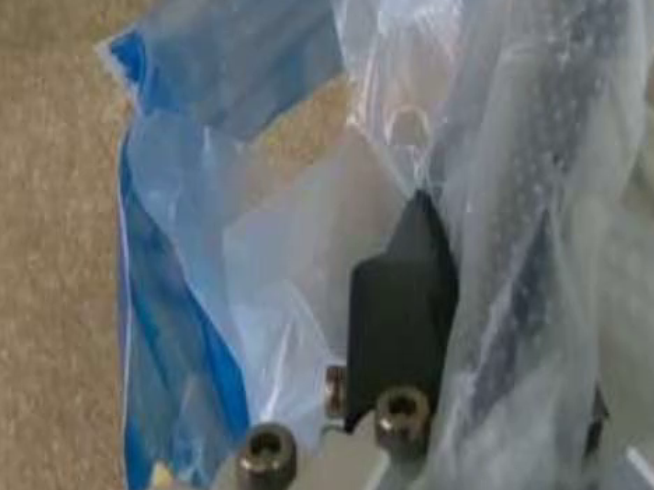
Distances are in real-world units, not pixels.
Q1. Find the distance between point [533, 330] and point [642, 303]. Use a full sentence.
A1. As the crow flies, point [533, 330] to point [642, 303] is 3 centimeters.

Q2. Say which is more distant from the camera: point [46, 483] or point [642, 303]. Use a full sentence.
A2. Between point [46, 483] and point [642, 303], the object deeper in the scene is point [46, 483].

Q3. Judge whether point [97, 104] lies more than 20 centimeters away from the camera.
A3. yes

Q4. Would point [41, 356] be farther from the viewpoint than point [368, 448]?
A4. yes

Q5. Along the viewing direction, how far away is point [533, 330]? Use a full sentence.
A5. The estimated depth of point [533, 330] from the camera is 10 centimeters.

Q6. Give me the depth of point [94, 388]. Use a full sentence.
A6. Measured from the camera, point [94, 388] is 46 centimeters away.

Q7. Point [46, 483] to point [368, 448], how far? Use a full sentence.
A7. The real-world distance between point [46, 483] and point [368, 448] is approximately 40 centimeters.

